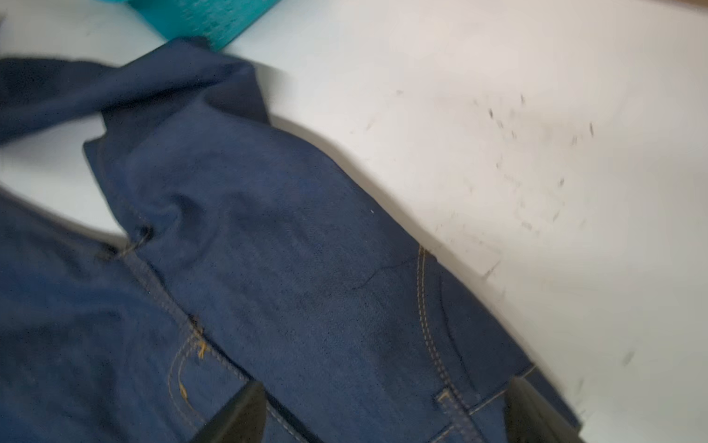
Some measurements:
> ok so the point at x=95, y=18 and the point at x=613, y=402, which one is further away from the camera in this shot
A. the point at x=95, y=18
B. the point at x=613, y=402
A
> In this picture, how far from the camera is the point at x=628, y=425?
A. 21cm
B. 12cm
A
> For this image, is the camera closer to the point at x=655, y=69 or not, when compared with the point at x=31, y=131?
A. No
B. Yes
B
